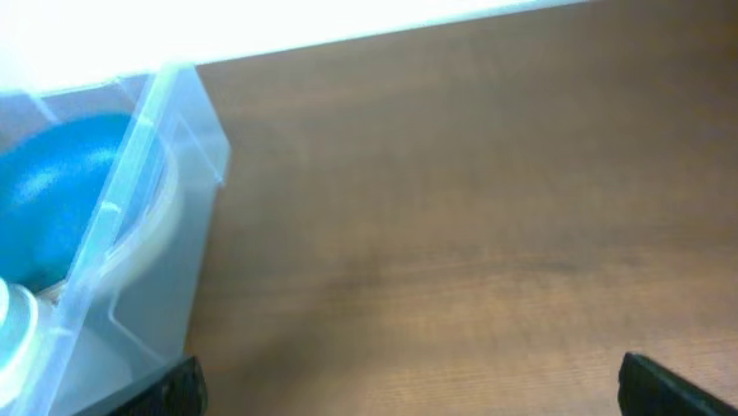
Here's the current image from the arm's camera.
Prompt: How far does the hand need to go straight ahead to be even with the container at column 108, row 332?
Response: Approximately 124 millimeters.

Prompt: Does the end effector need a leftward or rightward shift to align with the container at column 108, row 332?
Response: Left for the container at column 108, row 332.

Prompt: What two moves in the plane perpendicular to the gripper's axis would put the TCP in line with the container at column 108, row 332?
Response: The gripper should go 178 millimeters to the left and 88 millimeters down.

